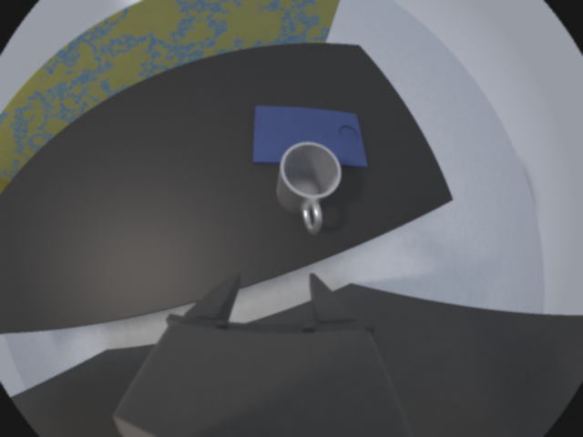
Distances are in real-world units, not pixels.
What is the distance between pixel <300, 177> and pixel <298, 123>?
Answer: 10.5 centimeters
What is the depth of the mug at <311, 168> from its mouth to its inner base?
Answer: 8.8 centimeters
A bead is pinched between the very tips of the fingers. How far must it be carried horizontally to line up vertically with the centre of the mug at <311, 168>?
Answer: 12.6 centimeters
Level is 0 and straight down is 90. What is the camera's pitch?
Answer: 77°
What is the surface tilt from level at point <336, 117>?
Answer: 0°
